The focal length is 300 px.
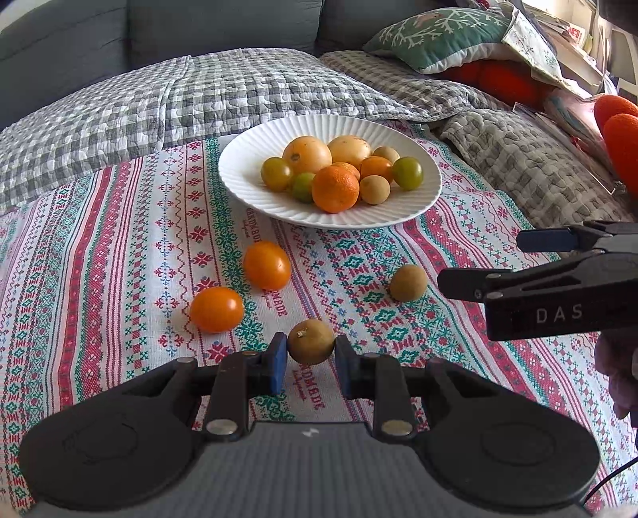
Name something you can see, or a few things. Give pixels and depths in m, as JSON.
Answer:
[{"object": "cloth", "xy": [120, 279], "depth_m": 0.207}, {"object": "plate", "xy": [247, 187], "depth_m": 0.242}, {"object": "longan", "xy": [311, 342], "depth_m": 0.144}]

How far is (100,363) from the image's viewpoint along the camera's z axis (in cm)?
16.1

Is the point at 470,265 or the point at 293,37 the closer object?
the point at 470,265

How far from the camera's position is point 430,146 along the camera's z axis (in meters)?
0.363

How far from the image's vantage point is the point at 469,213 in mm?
273

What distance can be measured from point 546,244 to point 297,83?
0.385 metres

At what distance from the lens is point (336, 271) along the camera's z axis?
232 millimetres

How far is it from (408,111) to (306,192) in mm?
269

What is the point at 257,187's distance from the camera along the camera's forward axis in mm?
252

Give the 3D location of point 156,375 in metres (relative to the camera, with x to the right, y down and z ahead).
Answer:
(-0.050, 0.033, 0.083)

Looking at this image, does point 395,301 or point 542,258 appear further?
point 542,258

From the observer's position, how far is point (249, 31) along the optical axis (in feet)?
1.980

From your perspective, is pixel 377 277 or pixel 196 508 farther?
pixel 377 277

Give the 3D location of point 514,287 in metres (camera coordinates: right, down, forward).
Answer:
(0.085, 0.006, 0.103)

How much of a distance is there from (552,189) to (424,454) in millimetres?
377

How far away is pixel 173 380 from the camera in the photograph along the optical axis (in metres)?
0.080

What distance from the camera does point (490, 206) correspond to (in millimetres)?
277

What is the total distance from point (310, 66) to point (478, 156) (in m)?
0.382
